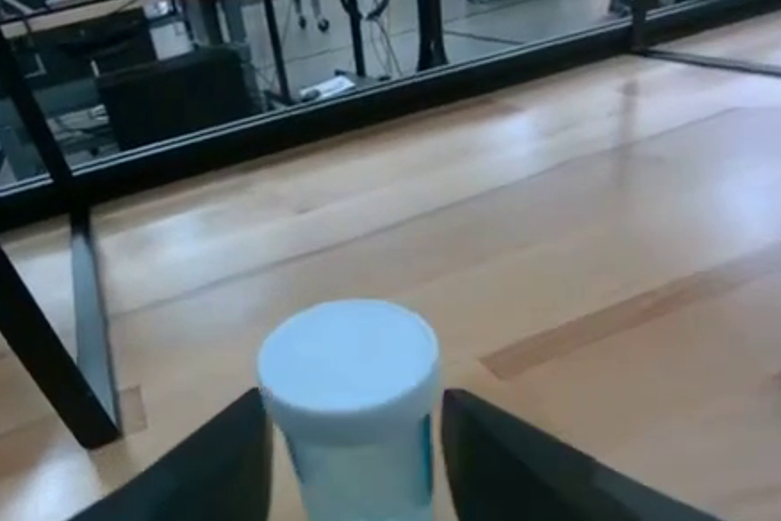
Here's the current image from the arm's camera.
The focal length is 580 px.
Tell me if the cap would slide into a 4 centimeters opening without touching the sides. Yes
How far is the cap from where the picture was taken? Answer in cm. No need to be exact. About 9 centimeters
